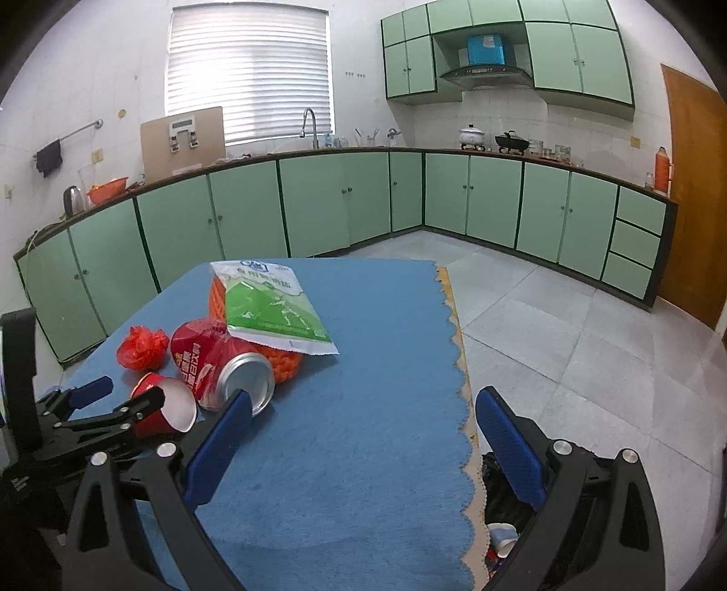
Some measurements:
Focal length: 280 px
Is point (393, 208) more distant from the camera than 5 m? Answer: Nope
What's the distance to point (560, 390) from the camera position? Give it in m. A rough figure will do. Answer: 0.8 m
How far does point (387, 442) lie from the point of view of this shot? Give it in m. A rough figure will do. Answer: 0.2 m
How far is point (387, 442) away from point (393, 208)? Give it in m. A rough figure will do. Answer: 2.2 m
